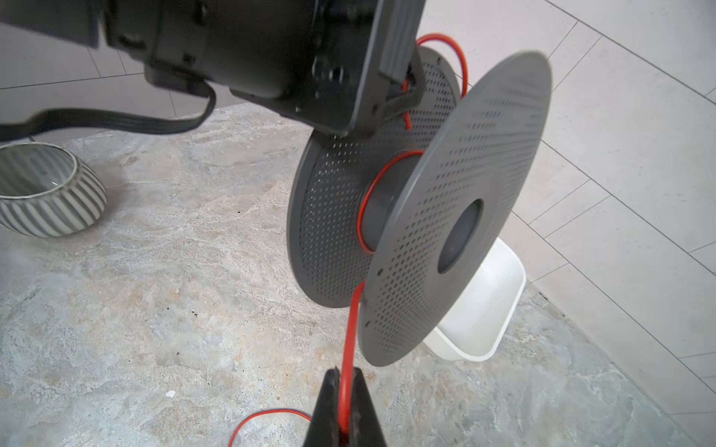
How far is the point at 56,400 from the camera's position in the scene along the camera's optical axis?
0.823 ft

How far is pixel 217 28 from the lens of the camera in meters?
0.071

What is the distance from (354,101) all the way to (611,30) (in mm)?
492

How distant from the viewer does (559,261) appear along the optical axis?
1.633ft

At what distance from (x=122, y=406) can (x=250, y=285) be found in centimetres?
17.1

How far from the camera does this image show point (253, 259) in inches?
15.09

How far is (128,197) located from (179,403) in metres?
0.290

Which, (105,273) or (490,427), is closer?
(105,273)

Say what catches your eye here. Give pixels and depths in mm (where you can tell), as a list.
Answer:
- grey perforated spool (457, 201): 134 mm
- cable (361, 216)

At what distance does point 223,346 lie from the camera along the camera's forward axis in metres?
0.315

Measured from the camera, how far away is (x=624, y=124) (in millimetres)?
366

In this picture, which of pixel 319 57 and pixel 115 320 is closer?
pixel 319 57

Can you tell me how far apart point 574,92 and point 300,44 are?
499mm

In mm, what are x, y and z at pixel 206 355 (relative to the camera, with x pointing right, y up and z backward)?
(-168, -130, -305)

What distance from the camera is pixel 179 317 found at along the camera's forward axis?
31.8 centimetres

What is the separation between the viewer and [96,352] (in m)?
0.278

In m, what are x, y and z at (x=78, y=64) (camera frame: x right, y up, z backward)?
(-0.422, 0.264, -0.400)

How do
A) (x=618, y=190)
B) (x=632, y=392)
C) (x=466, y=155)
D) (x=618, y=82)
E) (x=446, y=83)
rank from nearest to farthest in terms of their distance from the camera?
(x=466, y=155), (x=446, y=83), (x=618, y=82), (x=618, y=190), (x=632, y=392)
